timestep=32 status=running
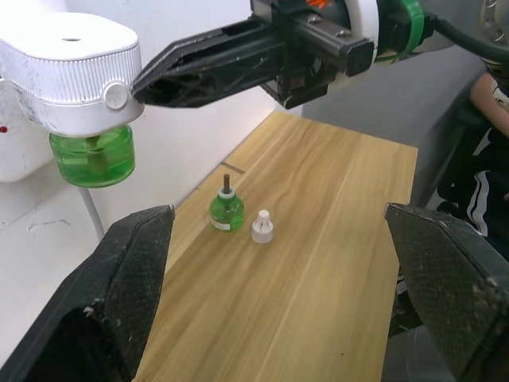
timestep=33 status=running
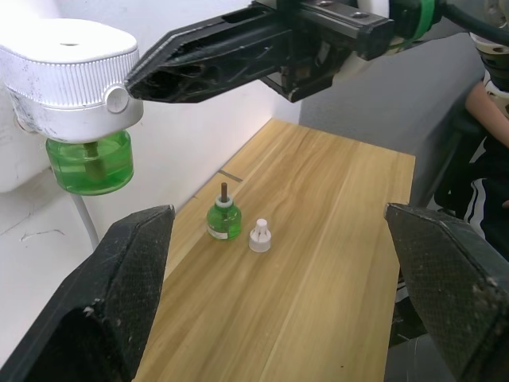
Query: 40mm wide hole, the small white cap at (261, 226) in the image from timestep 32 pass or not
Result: yes
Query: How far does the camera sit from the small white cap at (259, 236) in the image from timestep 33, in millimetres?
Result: 389
